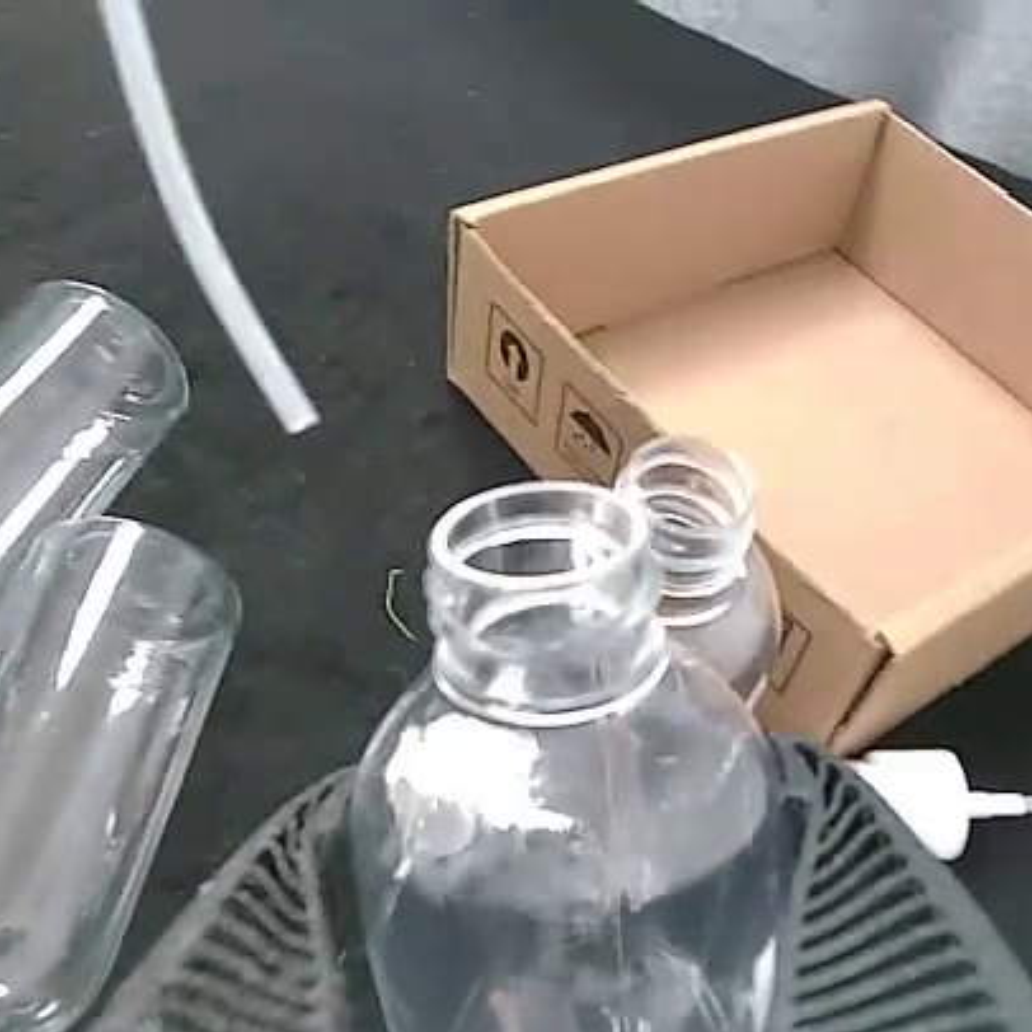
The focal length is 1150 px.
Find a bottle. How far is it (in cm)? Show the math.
Position in the image: (570, 845)
Opposite edges: (352, 851), (786, 851)
Apparent size = 786 − 352 = 434 px
True size ≈ 4.1 cm
Distance from the camera = focal length × true size / apparent size = 1150 × 4.1 / 434 = 10.9 cm
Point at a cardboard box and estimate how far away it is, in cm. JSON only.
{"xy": [977, 425], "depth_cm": 33.3}
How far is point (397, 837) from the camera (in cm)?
10.5
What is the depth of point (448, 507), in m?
0.29
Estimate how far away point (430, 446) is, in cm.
29.9
